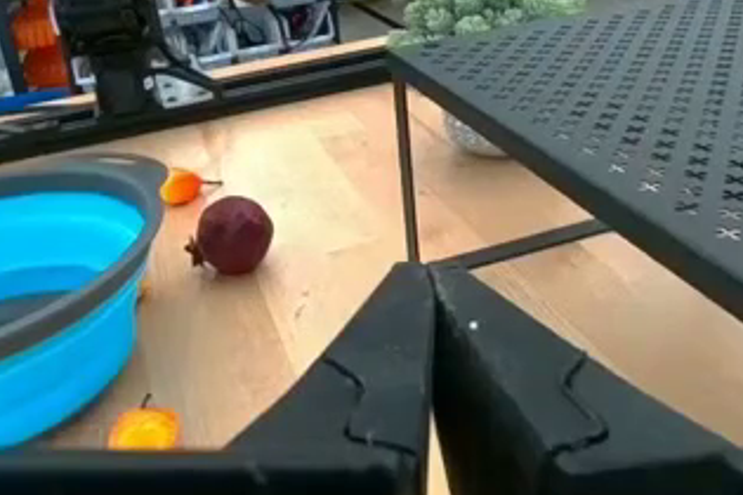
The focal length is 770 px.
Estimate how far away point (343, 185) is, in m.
0.483
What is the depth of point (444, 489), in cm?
27.4
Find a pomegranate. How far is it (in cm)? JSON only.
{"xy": [232, 241], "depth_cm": 39.8}
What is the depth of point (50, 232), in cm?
40.2
